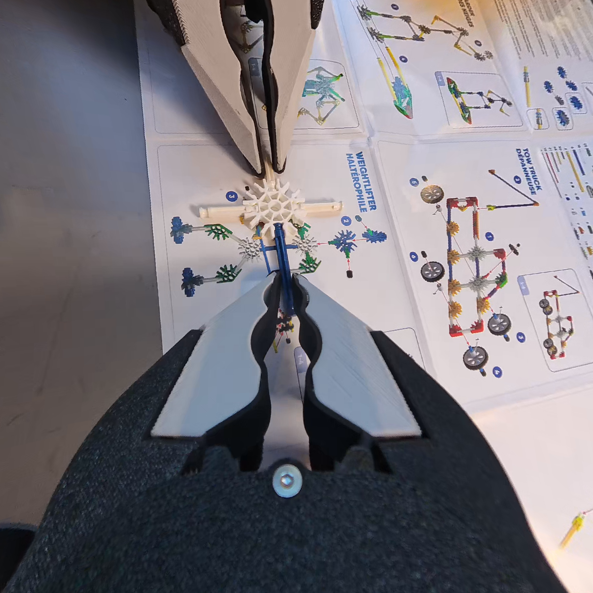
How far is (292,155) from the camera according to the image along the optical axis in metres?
0.18

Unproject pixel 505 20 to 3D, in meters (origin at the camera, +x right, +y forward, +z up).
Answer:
(0.188, 0.259, 0.248)

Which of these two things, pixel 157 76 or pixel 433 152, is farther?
pixel 433 152

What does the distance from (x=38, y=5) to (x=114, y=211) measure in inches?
5.66

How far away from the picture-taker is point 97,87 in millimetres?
163

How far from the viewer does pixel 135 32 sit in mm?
177

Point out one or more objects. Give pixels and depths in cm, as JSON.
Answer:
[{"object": "blue rod", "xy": [282, 253], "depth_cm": 15.7}, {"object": "sheet", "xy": [423, 154], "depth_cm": 20.2}]

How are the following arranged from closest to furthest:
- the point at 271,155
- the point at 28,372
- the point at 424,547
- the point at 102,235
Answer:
the point at 424,547 < the point at 28,372 < the point at 102,235 < the point at 271,155

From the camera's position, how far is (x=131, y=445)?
0.06m

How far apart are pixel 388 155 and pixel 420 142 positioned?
0.102 ft

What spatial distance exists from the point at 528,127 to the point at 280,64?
220 mm

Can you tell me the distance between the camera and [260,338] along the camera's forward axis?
0.10m

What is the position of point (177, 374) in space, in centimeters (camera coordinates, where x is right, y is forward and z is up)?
(-3.4, 7.7, -2.2)

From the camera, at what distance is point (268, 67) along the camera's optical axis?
13.6cm

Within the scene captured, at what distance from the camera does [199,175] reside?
0.534ft

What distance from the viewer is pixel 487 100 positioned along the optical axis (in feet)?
0.75

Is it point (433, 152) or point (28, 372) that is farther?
point (433, 152)

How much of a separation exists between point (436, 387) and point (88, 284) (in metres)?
0.16
